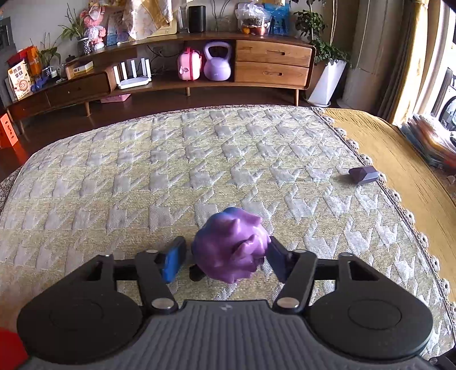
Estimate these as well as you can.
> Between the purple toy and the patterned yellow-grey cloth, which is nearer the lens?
purple toy
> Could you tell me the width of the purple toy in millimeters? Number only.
44
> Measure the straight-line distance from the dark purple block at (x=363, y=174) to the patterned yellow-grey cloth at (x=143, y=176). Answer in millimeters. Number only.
252
